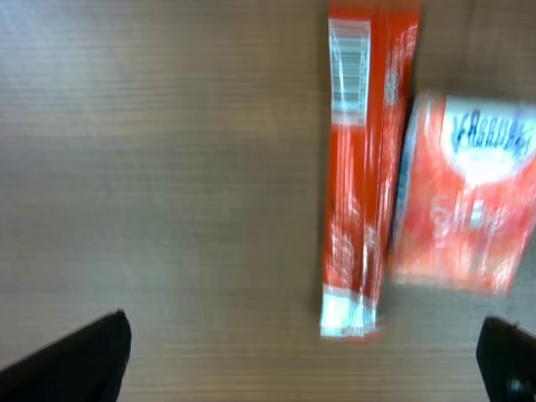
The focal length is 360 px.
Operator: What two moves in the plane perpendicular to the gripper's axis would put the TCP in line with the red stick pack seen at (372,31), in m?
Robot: The in-plane displacement from the gripper axis to the red stick pack seen at (372,31) amounts to 0.026 meters right and 0.072 meters up.
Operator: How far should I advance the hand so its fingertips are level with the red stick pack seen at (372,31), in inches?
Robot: 3.2 inches more.
